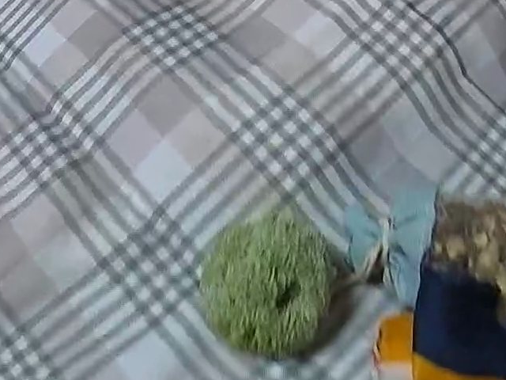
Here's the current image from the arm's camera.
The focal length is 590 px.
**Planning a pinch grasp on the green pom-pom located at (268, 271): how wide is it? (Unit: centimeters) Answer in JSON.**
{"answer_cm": 5.5}

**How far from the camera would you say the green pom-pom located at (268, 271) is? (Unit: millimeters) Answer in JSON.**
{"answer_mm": 234}

